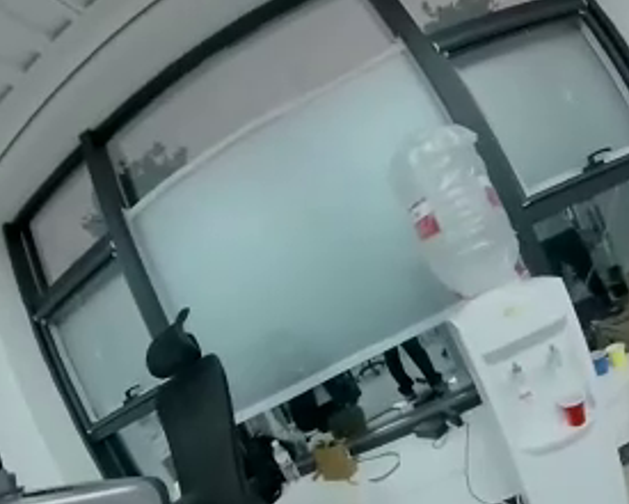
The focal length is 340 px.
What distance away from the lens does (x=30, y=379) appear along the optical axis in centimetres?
173.1

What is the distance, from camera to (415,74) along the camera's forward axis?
1.60m

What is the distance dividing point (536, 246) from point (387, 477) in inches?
44.38

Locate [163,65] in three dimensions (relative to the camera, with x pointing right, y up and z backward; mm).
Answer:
(-819, 1045, -1848)

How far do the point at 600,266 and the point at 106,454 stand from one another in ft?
10.16

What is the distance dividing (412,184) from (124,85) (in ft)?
5.73

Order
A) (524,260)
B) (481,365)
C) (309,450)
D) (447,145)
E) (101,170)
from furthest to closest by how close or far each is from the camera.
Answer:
1. (101,170)
2. (309,450)
3. (524,260)
4. (447,145)
5. (481,365)

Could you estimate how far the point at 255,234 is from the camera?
1.69 meters

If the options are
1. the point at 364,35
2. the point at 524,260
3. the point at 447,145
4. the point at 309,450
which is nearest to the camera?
the point at 447,145

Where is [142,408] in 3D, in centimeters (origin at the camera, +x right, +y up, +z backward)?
(-98.8, -82.2, -171.8)

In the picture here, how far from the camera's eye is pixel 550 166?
138.2 cm

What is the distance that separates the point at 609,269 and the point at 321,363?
158.6 cm

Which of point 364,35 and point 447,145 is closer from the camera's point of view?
point 447,145

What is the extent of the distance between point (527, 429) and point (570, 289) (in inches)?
42.67

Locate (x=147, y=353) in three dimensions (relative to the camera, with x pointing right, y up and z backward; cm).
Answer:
(-62.6, -34.8, -119.4)

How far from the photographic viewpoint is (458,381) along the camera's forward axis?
1.46 meters

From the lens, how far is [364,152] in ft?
5.28

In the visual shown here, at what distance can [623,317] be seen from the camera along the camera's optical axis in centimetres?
104.5

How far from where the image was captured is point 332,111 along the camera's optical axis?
167.0 cm

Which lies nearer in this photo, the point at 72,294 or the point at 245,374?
the point at 245,374

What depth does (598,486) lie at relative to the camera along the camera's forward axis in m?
0.64

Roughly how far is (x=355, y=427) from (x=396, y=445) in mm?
293
